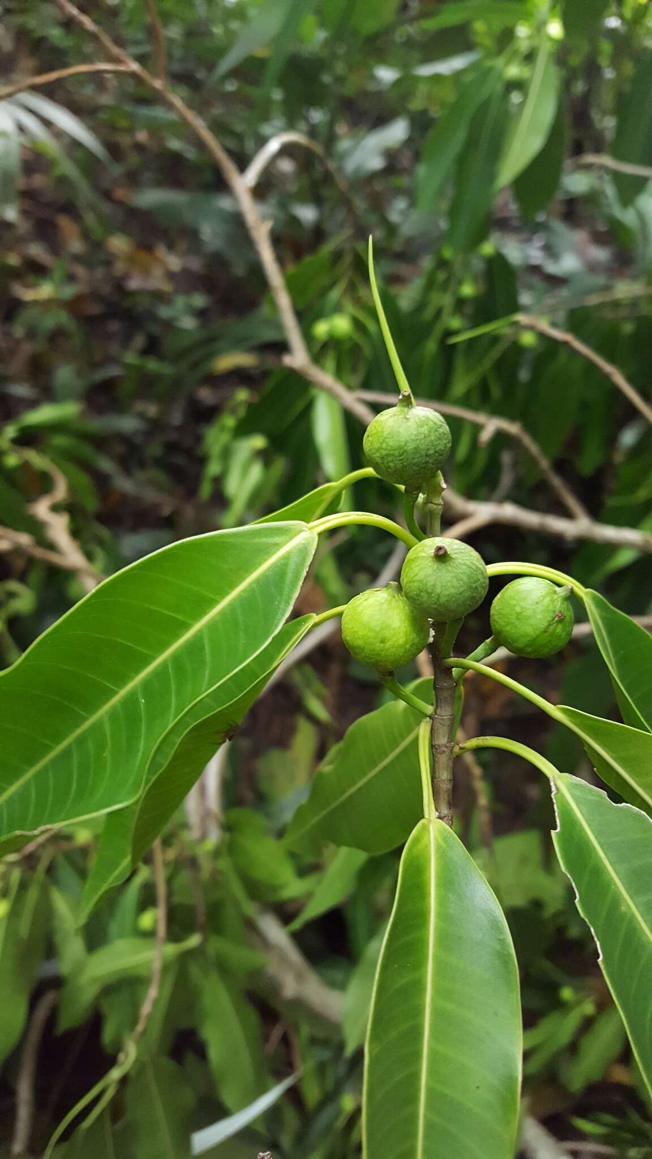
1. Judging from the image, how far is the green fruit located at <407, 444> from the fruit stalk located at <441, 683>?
about 4.6 cm
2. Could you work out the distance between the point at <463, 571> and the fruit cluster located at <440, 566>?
about 0.4 cm
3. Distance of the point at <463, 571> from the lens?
about 12.6 cm
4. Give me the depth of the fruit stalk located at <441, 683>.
about 14.6 cm
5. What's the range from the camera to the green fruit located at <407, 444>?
about 12.6 cm
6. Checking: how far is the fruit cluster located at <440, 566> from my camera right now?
about 12.6 cm
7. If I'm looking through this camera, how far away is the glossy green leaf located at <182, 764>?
about 12.9 cm
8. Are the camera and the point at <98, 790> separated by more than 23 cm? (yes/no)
no
